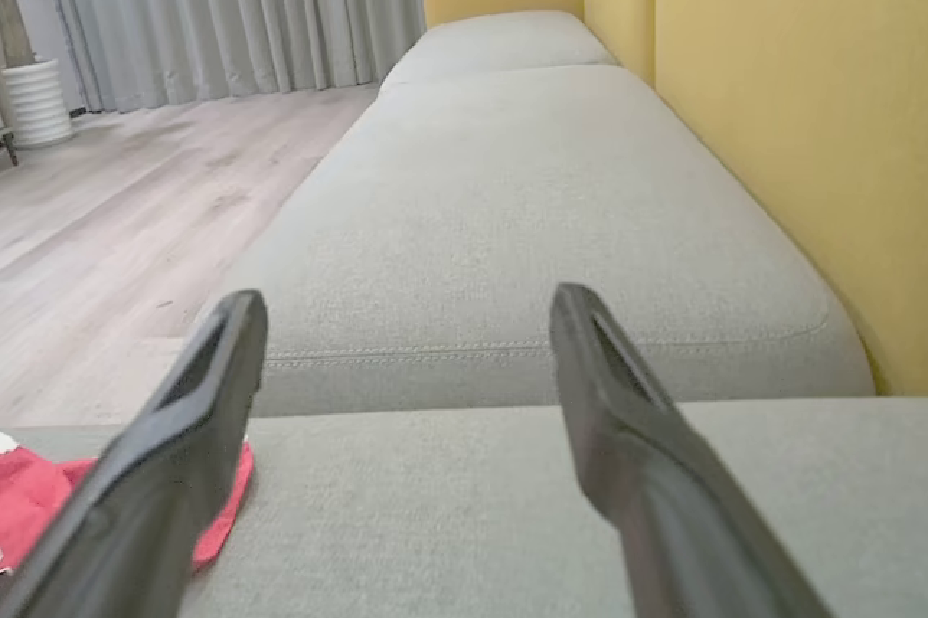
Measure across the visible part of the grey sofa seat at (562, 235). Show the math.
Real size ≈ 51.1 cm
Opposite edges: (251, 247), (778, 228)
Size in pixels = sqrt((778 - 251)^2 + (247 - 228)^2) = 527 px
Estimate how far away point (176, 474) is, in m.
0.084
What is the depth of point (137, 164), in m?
2.650
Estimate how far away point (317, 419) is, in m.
0.449
